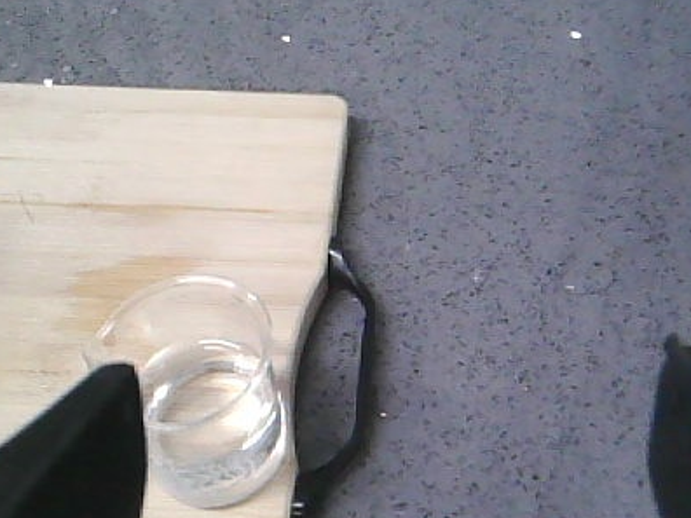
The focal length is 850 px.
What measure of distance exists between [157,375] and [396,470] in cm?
8.7

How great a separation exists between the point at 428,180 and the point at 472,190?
20 mm

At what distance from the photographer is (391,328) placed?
1.099ft

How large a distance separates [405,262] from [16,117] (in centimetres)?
18.8

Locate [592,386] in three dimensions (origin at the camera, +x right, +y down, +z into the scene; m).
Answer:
(0.091, 0.047, 0.315)

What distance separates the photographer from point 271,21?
45.6 centimetres

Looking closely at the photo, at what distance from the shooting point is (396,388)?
319mm

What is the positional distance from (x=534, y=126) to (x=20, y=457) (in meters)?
0.34

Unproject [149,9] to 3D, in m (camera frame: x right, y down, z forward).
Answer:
(-0.107, -0.136, 0.467)

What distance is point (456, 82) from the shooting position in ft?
1.38

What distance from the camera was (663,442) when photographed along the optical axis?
11.2 cm

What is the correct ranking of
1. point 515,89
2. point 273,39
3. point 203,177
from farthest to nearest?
point 273,39 > point 515,89 > point 203,177

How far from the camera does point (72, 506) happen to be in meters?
0.10

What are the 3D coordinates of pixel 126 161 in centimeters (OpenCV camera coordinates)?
(-9.4, -4.2, 37.3)

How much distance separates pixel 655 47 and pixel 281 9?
20.1 centimetres

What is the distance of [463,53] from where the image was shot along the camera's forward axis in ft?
1.42

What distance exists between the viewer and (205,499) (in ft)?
0.90

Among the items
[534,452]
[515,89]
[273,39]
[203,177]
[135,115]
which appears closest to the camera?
[534,452]

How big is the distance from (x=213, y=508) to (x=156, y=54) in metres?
0.25

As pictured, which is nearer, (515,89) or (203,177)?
(203,177)

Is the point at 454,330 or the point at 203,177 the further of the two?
the point at 203,177

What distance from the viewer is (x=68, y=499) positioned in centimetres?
9.5

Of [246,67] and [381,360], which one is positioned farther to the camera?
[246,67]
